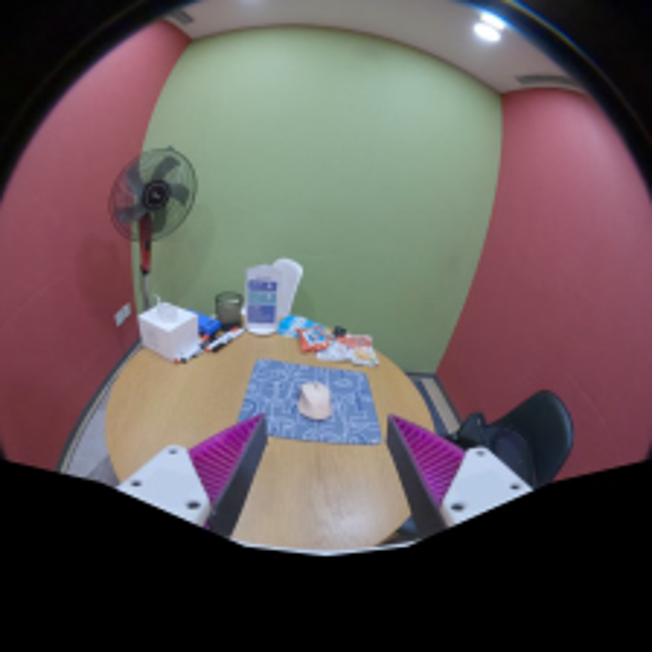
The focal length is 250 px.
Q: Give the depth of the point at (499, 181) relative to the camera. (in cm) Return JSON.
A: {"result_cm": 125.4}
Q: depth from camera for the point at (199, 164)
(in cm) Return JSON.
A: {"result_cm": 114.1}
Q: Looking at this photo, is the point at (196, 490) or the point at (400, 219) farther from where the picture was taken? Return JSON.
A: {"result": "point at (400, 219)"}
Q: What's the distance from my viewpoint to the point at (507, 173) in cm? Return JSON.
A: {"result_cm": 114.2}
